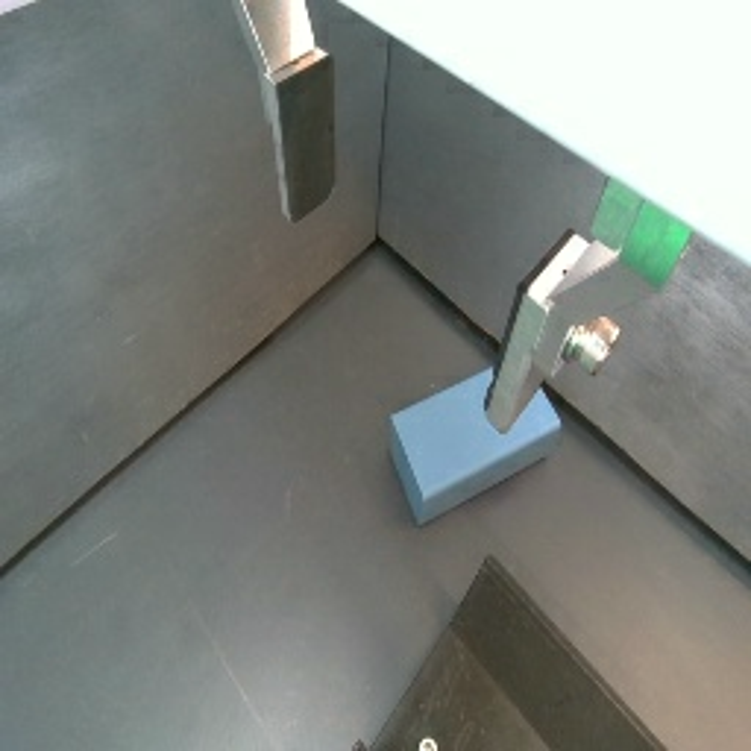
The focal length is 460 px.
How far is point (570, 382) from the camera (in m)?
0.32
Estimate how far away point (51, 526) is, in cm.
29.6
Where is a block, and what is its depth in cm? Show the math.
Location: (447, 453)
Endpoints: (399, 474), (546, 400)
Size in pixels = √((546 - 399)² + (474 - 400)²) = 165 px
Actual size ≈ 10.3 cm
Distance = focal length × actual size / size in pixels = 460 × 10.3 / 165 = 28.7 cm
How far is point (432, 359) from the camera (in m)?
0.36
